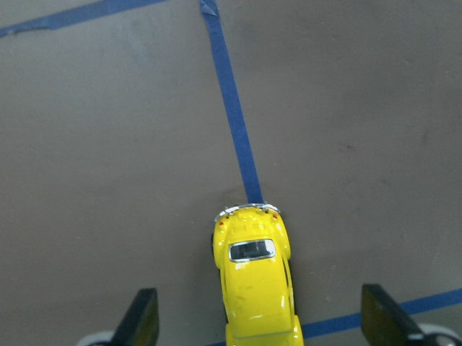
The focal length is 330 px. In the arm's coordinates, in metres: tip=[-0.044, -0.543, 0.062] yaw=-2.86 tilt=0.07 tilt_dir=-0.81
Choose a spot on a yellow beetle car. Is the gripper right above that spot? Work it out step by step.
Yellow beetle car: at (250, 246)
Going straight down, the gripper lands at: (256, 278)
Gap right in the picture ≈ -0.003 m
Gap up in the picture ≈ 0.015 m
Picture right, in the arm's axes = (cos(yaw), sin(yaw)) = (cos(-2.86), sin(-2.86)) = (-0.961, -0.278)
Picture up, in the arm's axes = (-sin(yaw), cos(yaw)) = (0.278, -0.961)
Move = gap right × picture right + gap up × picture up = -0.003 × (-0.961, -0.278) + 0.015 × (0.278, -0.961) = (0.007, -0.014) m
Target = tip + move = (-0.044, -0.543) + (0.007, -0.014) = (-0.037, -0.557) m
Length of the move = √(0.007² + (-0.014)²) = 0.016 m
Lined up (within 0.02 m)? 0.016 < 0.02, so yes
